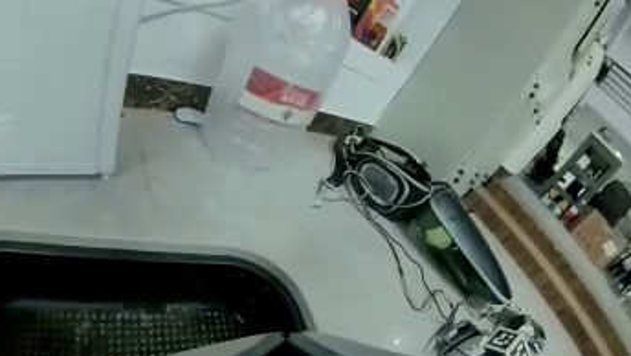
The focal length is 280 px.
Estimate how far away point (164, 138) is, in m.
0.64
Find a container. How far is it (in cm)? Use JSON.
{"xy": [290, 33], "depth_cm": 49.3}
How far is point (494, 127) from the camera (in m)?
0.89
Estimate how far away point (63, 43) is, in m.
0.27
